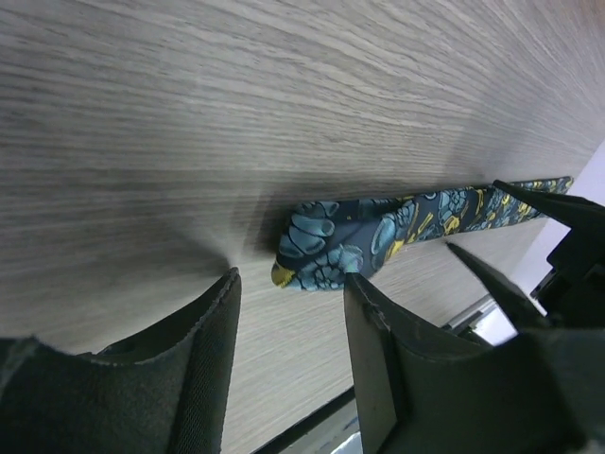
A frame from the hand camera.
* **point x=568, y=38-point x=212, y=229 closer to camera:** Point x=212, y=229.
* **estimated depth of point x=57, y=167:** 87 millimetres.
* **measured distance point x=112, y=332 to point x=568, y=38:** 348 millimetres.
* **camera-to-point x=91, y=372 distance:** 43 millimetres.
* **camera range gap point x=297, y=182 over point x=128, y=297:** 28 millimetres.
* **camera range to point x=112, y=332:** 126 millimetres.
